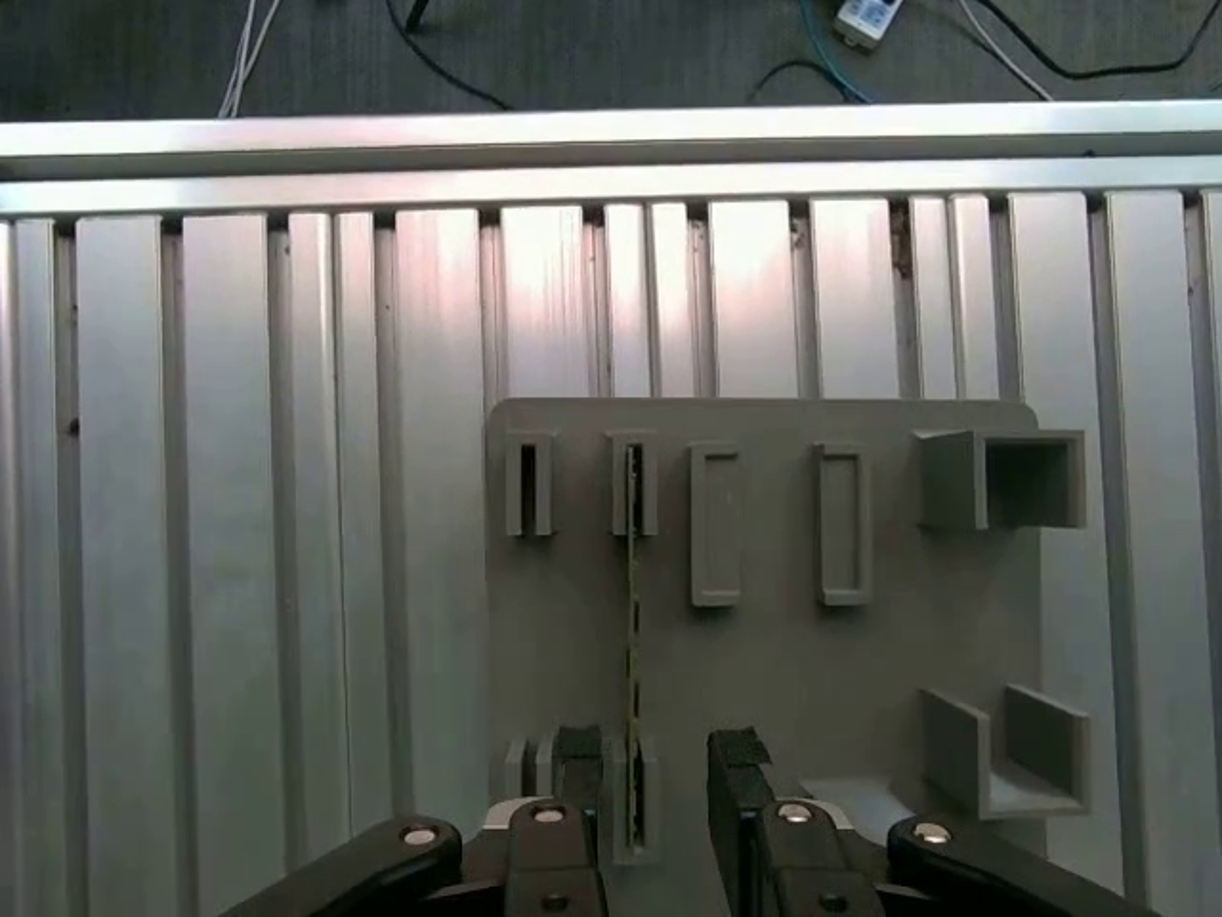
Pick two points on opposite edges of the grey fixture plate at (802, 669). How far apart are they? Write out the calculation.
True span ≈ 20.4 cm
Edge pixels: (491, 656), (1037, 656)
Span in the image = 1037 - 491 = 546 px
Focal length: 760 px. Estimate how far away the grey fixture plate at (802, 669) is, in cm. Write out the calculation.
Distance = focal length * true span / span in the image = 760 * 20.4 / 546 = 28.4 cm
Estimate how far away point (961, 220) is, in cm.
29.4
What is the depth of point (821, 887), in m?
0.091
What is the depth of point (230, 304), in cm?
28.3
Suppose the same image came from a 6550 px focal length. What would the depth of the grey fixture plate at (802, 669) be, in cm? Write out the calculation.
Distance = focal length * true span / span in the image = 6550 * 20.4 / 546 = 244.7 cm
